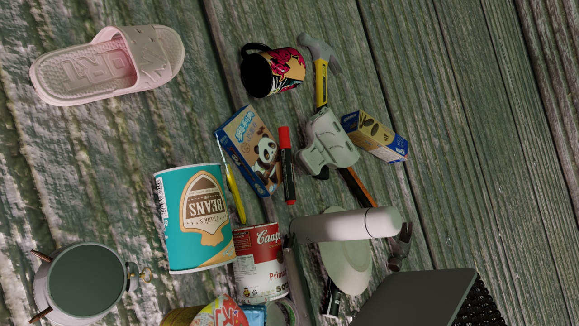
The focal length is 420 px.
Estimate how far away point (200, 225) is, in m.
0.56
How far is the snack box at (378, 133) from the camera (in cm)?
101.7
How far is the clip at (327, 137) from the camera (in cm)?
84.1
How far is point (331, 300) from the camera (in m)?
0.81
